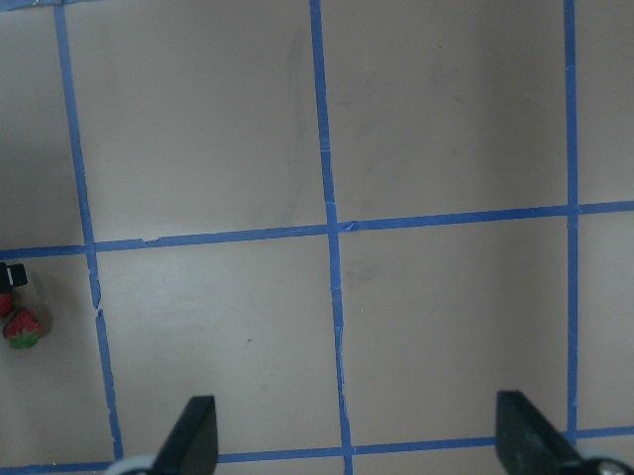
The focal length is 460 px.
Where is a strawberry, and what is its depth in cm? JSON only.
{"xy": [23, 331], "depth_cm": 44.8}
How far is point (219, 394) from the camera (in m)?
0.481
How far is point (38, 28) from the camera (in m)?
0.433
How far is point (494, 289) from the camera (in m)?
0.463
